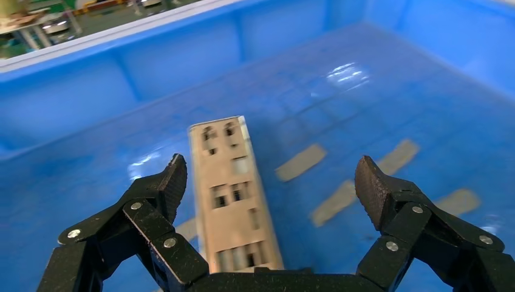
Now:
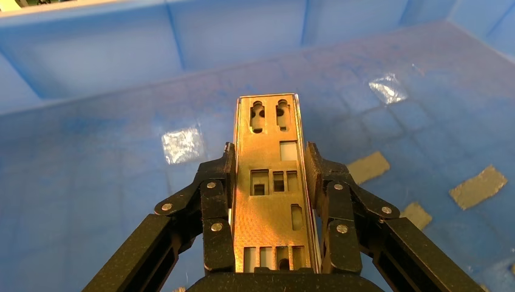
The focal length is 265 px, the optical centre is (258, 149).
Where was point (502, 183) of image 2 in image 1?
[415, 152]
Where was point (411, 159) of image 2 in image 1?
[342, 145]
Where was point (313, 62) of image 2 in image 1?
[253, 76]
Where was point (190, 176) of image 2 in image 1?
hidden
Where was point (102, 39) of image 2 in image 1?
[58, 88]
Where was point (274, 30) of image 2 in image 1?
[214, 54]
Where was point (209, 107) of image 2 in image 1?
[166, 130]
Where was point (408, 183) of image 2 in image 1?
[341, 165]
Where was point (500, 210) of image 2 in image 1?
[413, 173]
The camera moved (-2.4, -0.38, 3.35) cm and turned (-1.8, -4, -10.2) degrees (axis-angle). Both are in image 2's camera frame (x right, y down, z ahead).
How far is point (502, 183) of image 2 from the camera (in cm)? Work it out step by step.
Match in image 1: (415, 152)
Lens distortion: small
Without the rotation = (415, 152) rotated by (1.8, 4, 10.2) degrees = (438, 174)
Parallax in x = 438 − 502 = -64 px
Pixels from centre = 438 − 258 = 180 px
Depth = (focal length × move right − pixels from centre × move ahead) ÷ parallax = (265 × (-2.4) − 180 × 3.35) ÷ (-64) = (-636 − 603) ÷ (-64) = -1239 ÷ (-64) = 19.4 cm
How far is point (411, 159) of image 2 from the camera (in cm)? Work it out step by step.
Match in image 1: (342, 145)
Lens distortion: small
Without the rotation = (342, 145) rotated by (1.8, 4, 10.2) degrees = (363, 153)
Parallax in x = 363 − 411 = -48 px
Pixels from centre = 363 − 258 = 105 px
Depth = (focal length × move right − pixels from centre × move ahead) ÷ parallax = (265 × (-2.4) − 105 × 3.35) ÷ (-48) = (-636 − 351.75) ÷ (-48) = -987.75 ÷ (-48) = 20.6 cm
